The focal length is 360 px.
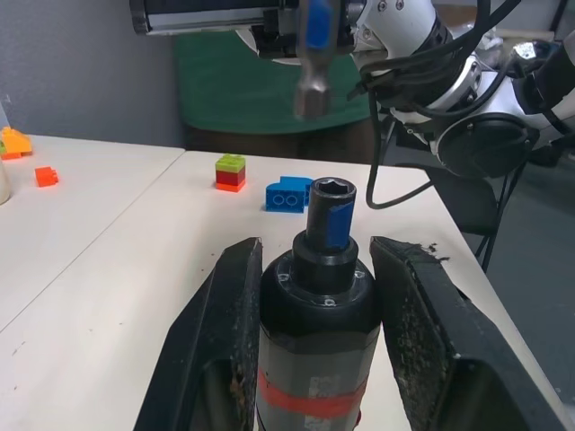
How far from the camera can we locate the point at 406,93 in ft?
0.842

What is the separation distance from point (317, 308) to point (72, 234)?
1.255ft

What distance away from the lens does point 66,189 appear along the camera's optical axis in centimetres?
47.4

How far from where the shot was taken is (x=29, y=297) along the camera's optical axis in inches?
11.63

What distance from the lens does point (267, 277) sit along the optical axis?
0.288 feet

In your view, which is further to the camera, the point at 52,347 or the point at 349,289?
the point at 52,347

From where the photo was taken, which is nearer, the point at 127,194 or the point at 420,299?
the point at 420,299

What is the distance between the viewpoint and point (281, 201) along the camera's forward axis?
0.424m

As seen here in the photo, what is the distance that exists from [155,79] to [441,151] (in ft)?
2.456

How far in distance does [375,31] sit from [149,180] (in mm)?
378

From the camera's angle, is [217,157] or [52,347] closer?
[52,347]

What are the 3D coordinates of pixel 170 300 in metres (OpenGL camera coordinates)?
(-0.099, -0.070, -0.299)

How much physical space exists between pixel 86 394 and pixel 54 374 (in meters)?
0.031

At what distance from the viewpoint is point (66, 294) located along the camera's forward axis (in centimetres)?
30.0

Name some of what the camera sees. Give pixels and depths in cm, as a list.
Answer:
- screwdriver (316, 341): 7.9 cm

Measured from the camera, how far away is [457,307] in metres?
0.063

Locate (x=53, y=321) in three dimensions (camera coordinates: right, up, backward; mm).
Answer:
(-183, -81, -274)

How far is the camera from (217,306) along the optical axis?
0.065m
